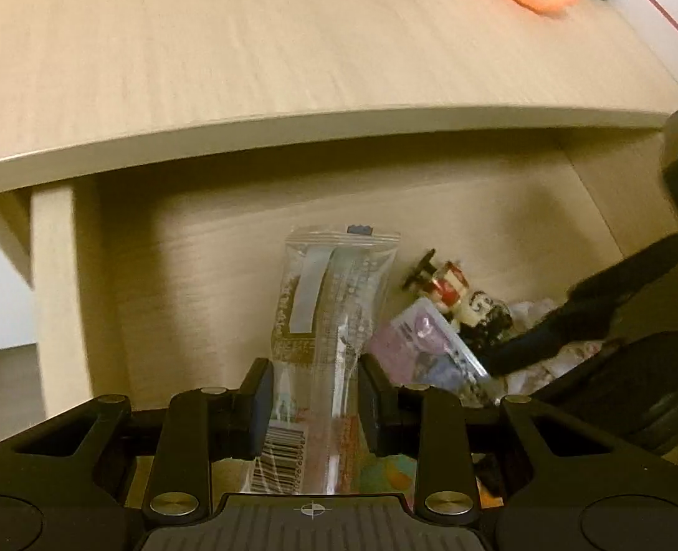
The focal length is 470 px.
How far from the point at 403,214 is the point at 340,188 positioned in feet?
0.137

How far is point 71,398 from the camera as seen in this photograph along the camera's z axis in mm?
107

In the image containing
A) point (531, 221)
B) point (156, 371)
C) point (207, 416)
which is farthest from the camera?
point (531, 221)

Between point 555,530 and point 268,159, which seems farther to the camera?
point 268,159

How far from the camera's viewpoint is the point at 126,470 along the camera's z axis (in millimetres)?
79

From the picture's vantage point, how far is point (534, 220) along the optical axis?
12.29 inches

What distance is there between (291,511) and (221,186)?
0.728 feet

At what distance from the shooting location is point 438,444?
3.09 inches

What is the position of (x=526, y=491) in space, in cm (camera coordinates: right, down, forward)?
(2.9, 3.3, 6.1)

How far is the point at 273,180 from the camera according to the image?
268 mm

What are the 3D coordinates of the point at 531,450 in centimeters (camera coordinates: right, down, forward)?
(3.4, 3.1, 7.2)

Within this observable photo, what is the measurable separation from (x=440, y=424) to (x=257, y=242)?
18.2cm

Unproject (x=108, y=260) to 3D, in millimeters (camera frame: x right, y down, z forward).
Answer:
(-118, -7, 218)

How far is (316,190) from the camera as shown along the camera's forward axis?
273 millimetres

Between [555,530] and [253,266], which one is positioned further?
[253,266]

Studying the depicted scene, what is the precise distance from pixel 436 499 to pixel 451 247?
0.230 metres

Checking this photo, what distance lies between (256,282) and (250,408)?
0.142 m

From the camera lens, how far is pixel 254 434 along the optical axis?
0.327 ft

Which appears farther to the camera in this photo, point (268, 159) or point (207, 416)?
point (268, 159)

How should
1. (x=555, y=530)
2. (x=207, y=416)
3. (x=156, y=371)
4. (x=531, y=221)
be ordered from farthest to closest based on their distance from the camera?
(x=531, y=221)
(x=156, y=371)
(x=207, y=416)
(x=555, y=530)

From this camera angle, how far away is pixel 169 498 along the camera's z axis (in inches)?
2.39

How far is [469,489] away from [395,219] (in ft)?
0.733

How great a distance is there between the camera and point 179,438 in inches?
3.08
